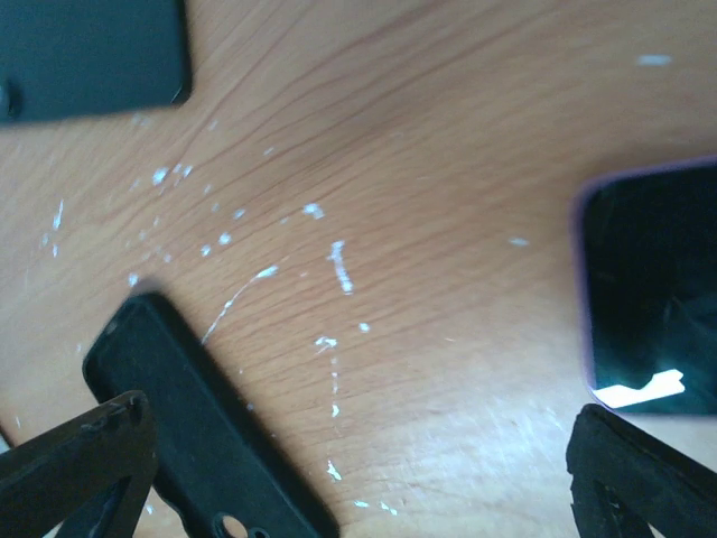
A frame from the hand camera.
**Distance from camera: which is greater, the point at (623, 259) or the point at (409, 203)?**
the point at (409, 203)

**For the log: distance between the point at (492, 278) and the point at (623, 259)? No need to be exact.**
about 0.04 metres

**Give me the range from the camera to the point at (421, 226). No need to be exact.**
about 0.15 metres

